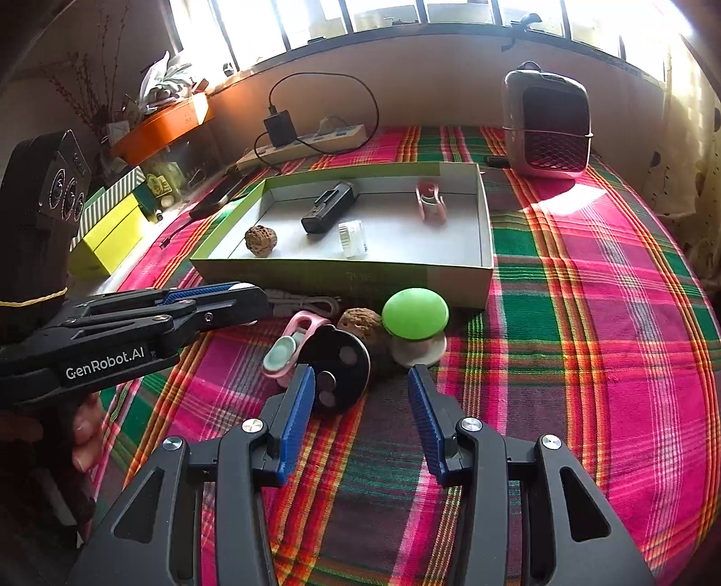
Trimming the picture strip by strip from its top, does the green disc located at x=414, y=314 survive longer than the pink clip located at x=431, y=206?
yes

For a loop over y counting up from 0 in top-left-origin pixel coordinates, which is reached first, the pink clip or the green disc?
the pink clip

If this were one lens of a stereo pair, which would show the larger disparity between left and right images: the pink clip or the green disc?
the green disc

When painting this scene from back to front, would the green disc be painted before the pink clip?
no

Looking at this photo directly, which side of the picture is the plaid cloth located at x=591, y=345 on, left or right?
right

